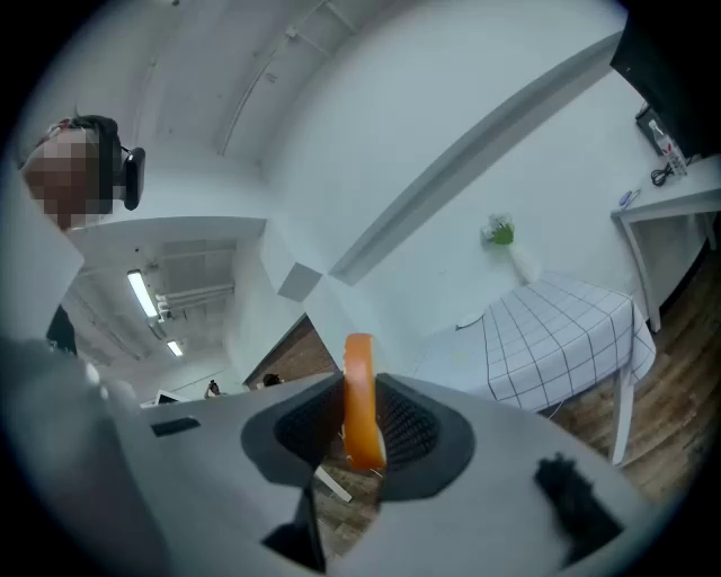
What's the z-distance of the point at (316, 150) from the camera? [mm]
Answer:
1054mm
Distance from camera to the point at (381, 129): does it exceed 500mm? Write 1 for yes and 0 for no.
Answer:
1
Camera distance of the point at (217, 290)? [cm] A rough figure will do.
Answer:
239cm
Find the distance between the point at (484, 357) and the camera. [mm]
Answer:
422mm
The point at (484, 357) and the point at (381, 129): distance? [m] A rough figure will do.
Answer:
1.19m
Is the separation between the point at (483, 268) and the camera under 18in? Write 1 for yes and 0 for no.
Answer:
0
